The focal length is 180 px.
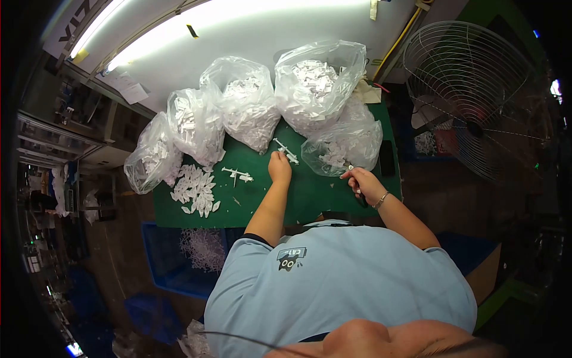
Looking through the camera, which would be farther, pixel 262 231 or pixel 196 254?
pixel 196 254

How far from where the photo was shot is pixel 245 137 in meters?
0.68

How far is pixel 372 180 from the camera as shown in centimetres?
43.8

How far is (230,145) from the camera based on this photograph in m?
0.74

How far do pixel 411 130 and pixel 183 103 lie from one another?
151.6 cm

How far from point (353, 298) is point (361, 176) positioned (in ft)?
1.05

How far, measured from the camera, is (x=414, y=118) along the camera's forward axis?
119.5cm

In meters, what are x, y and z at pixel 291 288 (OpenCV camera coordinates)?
(-0.001, 0.154, 0.217)

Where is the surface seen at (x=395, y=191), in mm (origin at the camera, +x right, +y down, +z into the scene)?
(428, 69, 673)

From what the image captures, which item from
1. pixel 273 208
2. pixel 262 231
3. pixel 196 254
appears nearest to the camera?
pixel 262 231

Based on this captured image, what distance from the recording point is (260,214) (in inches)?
18.56

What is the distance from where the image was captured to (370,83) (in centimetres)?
73.1

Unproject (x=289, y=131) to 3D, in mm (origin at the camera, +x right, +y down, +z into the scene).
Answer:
(-10, -176, 727)

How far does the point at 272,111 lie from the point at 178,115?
1.223 feet

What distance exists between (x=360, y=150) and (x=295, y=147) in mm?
244

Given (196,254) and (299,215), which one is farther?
(196,254)

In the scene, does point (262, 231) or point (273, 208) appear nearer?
point (262, 231)

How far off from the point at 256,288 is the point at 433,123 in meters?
1.05

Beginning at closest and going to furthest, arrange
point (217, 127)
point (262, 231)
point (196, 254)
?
1. point (262, 231)
2. point (217, 127)
3. point (196, 254)

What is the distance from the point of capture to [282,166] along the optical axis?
0.57m

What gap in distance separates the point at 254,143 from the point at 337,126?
0.32 metres

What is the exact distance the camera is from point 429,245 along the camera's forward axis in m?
0.32

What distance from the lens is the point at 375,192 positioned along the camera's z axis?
423 millimetres
